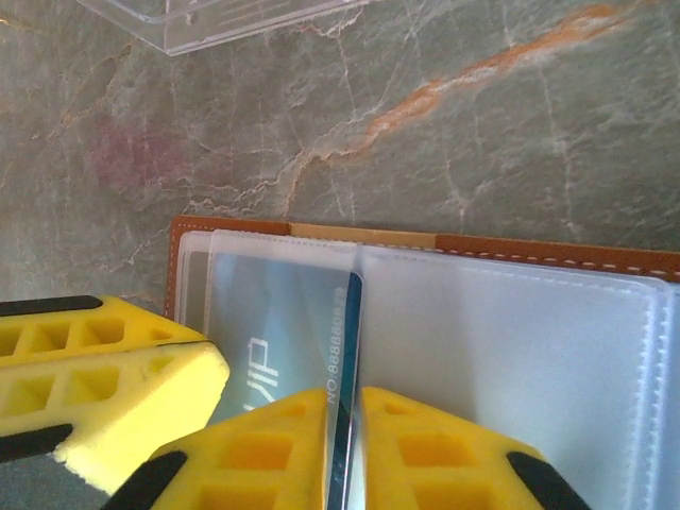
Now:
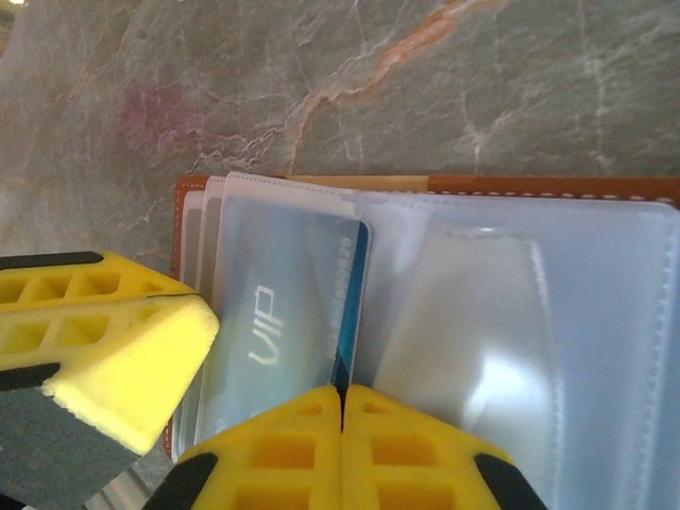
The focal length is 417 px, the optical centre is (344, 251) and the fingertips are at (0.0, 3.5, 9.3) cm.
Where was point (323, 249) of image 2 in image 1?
[318, 298]
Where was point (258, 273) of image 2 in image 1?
[253, 319]
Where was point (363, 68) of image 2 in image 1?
[354, 132]
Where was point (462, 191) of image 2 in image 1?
[454, 250]
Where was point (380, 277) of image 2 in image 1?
[376, 325]
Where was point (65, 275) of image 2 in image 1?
[63, 323]
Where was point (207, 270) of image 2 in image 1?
[201, 315]
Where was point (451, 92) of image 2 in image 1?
[436, 160]
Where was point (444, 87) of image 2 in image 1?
[430, 155]
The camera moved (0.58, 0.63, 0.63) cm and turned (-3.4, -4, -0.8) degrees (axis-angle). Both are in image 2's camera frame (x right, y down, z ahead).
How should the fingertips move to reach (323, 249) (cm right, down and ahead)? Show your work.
Match in image 1: (318, 298)
Lens distortion: small
With the camera's turn undone = (318, 298) rotated by (3.4, 4, 0.8) degrees = (347, 273)
Parallax in x = 347 - 323 = 24 px
Pixels from centre = 347 - 344 = 3 px
Depth = (focal length * move right - pixels from centre * move ahead) / parallax = (417 * 0.58 - 3 * 0.63) / 24 = (241.86 - 1.89) / 24 = 239.97 / 24 = 10.0 cm
Right of the camera = (x - centre x) * depth / focal length = (323 - 344) * 10.0 / 417 = -0.5 cm
Down from the camera = (y - centre y) * depth / focal length = (249 - 251) * 10.0 / 417 = 0.0 cm
Offset = (right, down, depth) - fingertips = (-0.5, 0.0, 10.0) - (0.0, 3.5, 9.3) = (-0.5, -3.5, 0.7) cm
Between the fingers? no
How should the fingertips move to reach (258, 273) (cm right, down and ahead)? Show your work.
Match in image 1: (253, 319)
Lens distortion: small
With the camera's turn undone = (253, 319) rotated by (3.4, 4, 0.8) degrees = (283, 292)
Parallax in x = 283 - 258 = 25 px
Pixels from centre = 283 - 344 = -61 px
Depth = (focal length * move right - pixels from centre * move ahead) / parallax = (417 * 0.58 - (-61) * 0.63) / 25 = (241.86 - (-38.43)) / 25 = 280.29 / 25 = 11.2 cm
Right of the camera = (x - centre x) * depth / focal length = (258 - 344) * 11.2 / 417 = -2.3 cm
Down from the camera = (y - centre y) * depth / focal length = (273 - 251) * 11.2 / 417 = 0.6 cm
Offset = (right, down, depth) - fingertips = (-2.3, 0.6, 11.2) - (0.0, 3.5, 9.3) = (-2.3, -2.9, 1.9) cm
Between the fingers? no
